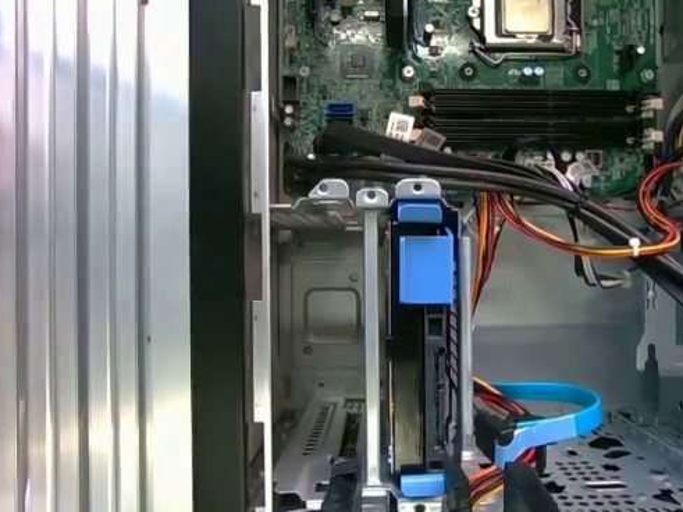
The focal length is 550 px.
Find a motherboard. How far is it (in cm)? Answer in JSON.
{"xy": [505, 34], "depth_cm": 35.1}
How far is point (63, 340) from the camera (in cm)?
36.0
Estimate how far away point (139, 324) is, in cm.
36.5
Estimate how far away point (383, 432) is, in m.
0.22
